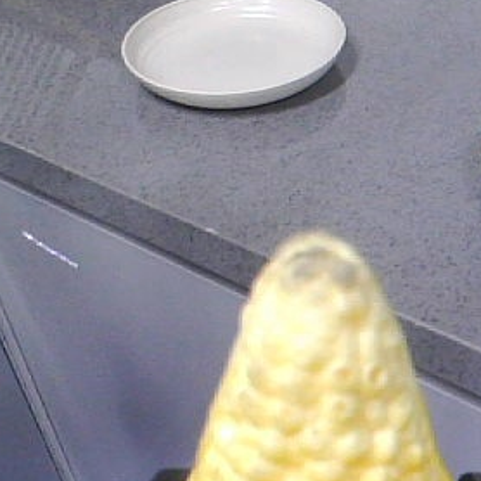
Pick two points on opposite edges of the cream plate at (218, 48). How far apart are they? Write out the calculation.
Actual span ≈ 19.6 cm
Edges: (121, 48), (341, 48)
Apparent span = 341 − 121 = 220 px
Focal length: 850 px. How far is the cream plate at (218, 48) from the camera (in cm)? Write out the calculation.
Depth = focal length × actual span ÷ apparent span = 850 × 19.6 ÷ 220 = 75.7 cm
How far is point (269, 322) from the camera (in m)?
0.093
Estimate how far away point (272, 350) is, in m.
0.092
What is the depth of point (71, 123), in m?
0.727
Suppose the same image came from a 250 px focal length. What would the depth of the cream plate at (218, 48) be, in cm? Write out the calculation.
Depth = focal length × actual span ÷ apparent span = 250 × 19.6 ÷ 220 = 22.3 cm
